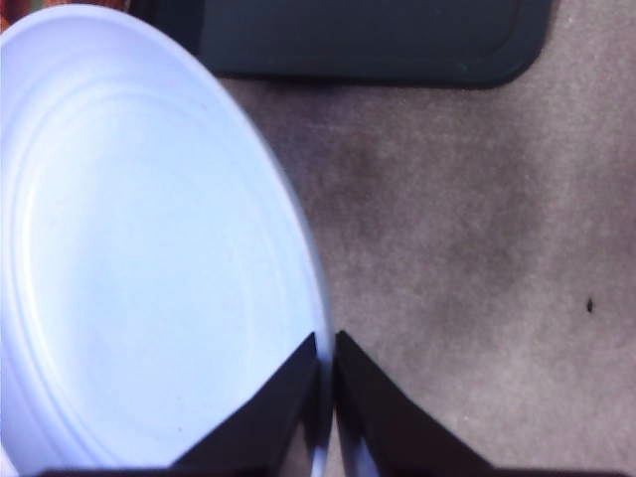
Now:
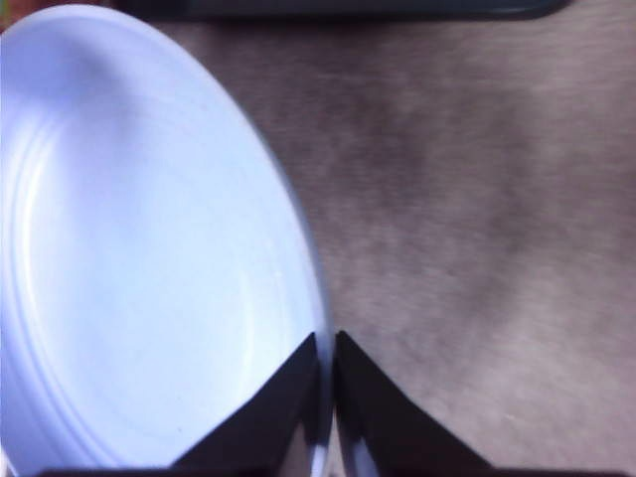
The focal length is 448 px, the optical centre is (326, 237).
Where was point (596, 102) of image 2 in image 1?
[533, 155]
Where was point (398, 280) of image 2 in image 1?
[371, 300]
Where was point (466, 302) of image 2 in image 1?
[429, 319]
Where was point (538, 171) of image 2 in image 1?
[488, 208]
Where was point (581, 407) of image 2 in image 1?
[527, 411]
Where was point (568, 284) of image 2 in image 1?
[514, 302]
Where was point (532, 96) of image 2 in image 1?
[483, 148]
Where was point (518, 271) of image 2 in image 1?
[473, 291]
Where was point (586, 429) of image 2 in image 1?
[532, 432]
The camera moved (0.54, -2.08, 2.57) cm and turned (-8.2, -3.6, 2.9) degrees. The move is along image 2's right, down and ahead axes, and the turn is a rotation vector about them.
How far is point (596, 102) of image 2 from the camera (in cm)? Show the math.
Same point in image 1: (533, 155)
Lens distortion: small
With the camera's turn undone = (533, 155) rotated by (8.2, 3.6, -2.9) degrees = (571, 70)
Shift in y = 70 − 102 = -32 px
Pixels from centre = 70 − 237 = -167 px
Depth = (focal length × move down − pixels from centre × move ahead) ÷ shift = (448 × (-2.08) − (-167) × 2.57) ÷ (-32) = (-931.84 − (-429.19)) ÷ (-32) = -502.65 ÷ (-32) = 15.7 cm
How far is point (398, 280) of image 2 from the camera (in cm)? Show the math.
Same point in image 1: (371, 300)
Lens distortion: small
With the camera's turn undone = (371, 300) rotated by (8.2, 3.6, -2.9) degrees = (401, 233)
Shift in y = 233 − 280 = -47 px
Pixels from centre = 233 − 237 = -4 px
Depth = (focal length × move down − pixels from centre × move ahead) ÷ shift = (448 × (-2.08) − (-4) × 2.57) ÷ (-47) = (-931.84 − (-10.28)) ÷ (-47) = -921.56 ÷ (-47) = 19.6 cm
